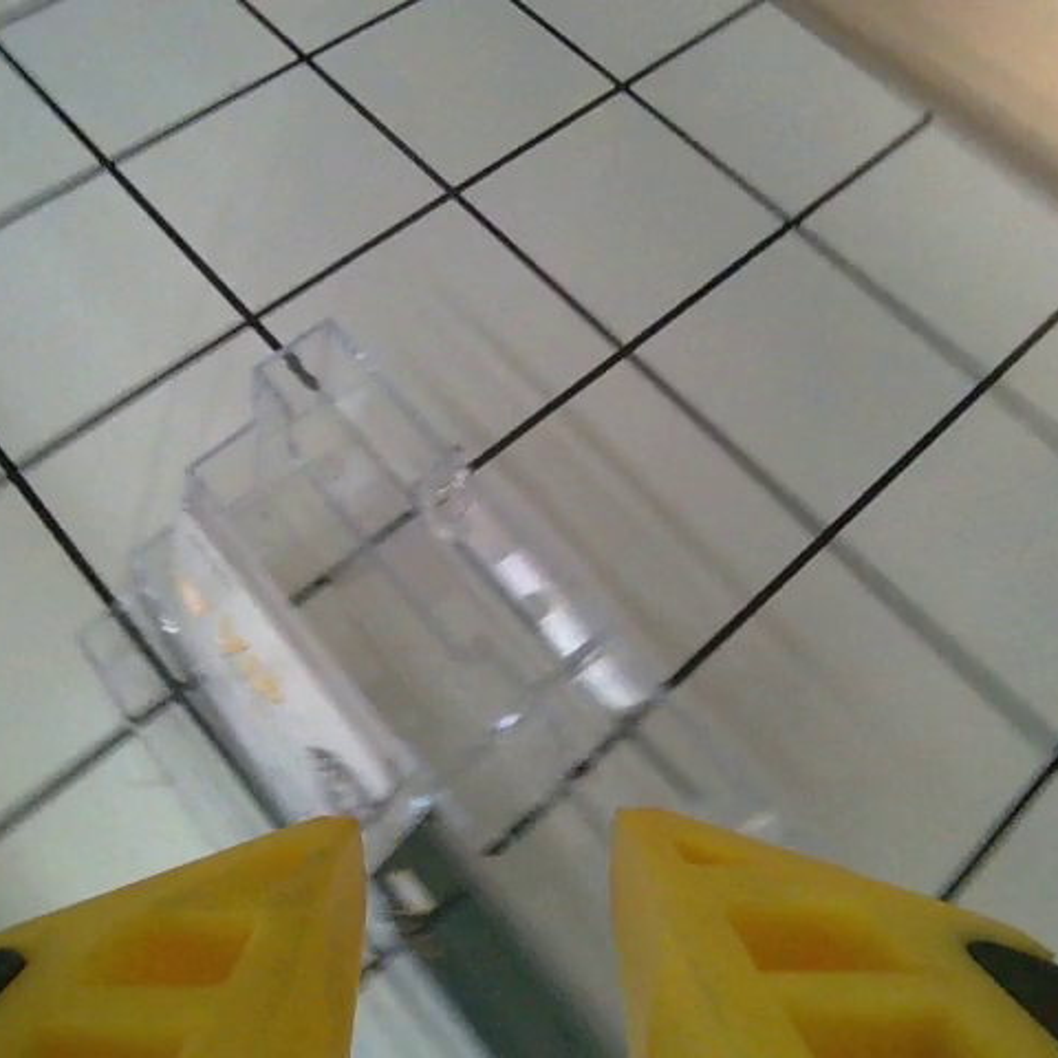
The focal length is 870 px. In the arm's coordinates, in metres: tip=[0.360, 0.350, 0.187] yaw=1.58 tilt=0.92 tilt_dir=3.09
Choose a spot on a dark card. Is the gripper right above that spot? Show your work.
Dark card: at (499, 981)
Spot straight below the gripper: (443, 912)
Offset right in the image ≈ 0.012 m
Offset up in the image ≈ -0.014 m
Image right, in the arm's axes = (cos(yaw), sin(yaw)) = (cos(1.58), sin(1.58)) = (-0.009, 1.000)
Image up, in the arm's axes = (-sin(yaw), cos(yaw)) = (-1.000, -0.009)
Move = offset right × image right + offset up × image up = 0.012 × (-0.009, 1.000) + (-0.014) × (-1.000, -0.009) = (0.014, 0.012) m
Target = tip + move = (0.360, 0.350) + (0.014, 0.012) = (0.374, 0.362) m
Distance to move = √(0.014² + 0.012²) = 0.018 m
Lined up (within 0.02 m)? 0.018 < 0.02, so yes
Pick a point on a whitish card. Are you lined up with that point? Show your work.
Whitish card: at (261, 662)
Spot straight below the gripper: (443, 912)
Offset right in the image ≈ -0.045 m
Offset up in the image ≈ 0.057 m
Image right, in the arm's axes = (cos(yaw), sin(yaw)) = (cos(1.58), sin(1.58)) = (-0.009, 1.000)
Image up, in the arm's axes = (-sin(yaw), cos(yaw)) = (-1.000, -0.009)
Move = offset right × image right + offset up × image up = -0.045 × (-0.009, 1.000) + 0.057 × (-1.000, -0.009) = (-0.057, -0.046) m
Target = tip + move = (0.360, 0.350) + (-0.057, -0.046) = (0.303, 0.304) m
Distance to move = √((-0.057)² + (-0.046)²) = 0.073 m
Lined up (within 0.02 m)? 0.073 ≥ 0.02, so no
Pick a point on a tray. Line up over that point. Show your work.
Tray: at (391, 607)
Spot straight below the gripper: (443, 912)
Offset right in the image ≈ -0.015 m
Offset up in the image ≈ 0.094 m
Image right, in the arm's axes = (cos(yaw), sin(yaw)) = (cos(1.58), sin(1.58)) = (-0.009, 1.000)
Image up, in the arm's axes = (-sin(yaw), cos(yaw)) = (-1.000, -0.009)
Move = offset right × image right + offset up × image up = -0.015 × (-0.009, 1.000) + 0.094 × (-1.000, -0.009) = (-0.094, -0.016) m
Target = tip + move = (0.360, 0.350) + (-0.094, -0.016) = (0.266, 0.334) m
Distance to move = √((-0.094)² + (-0.016)²) = 0.095 m
Lined up already (within 0.02 m)? 0.095 ≥ 0.02, so no
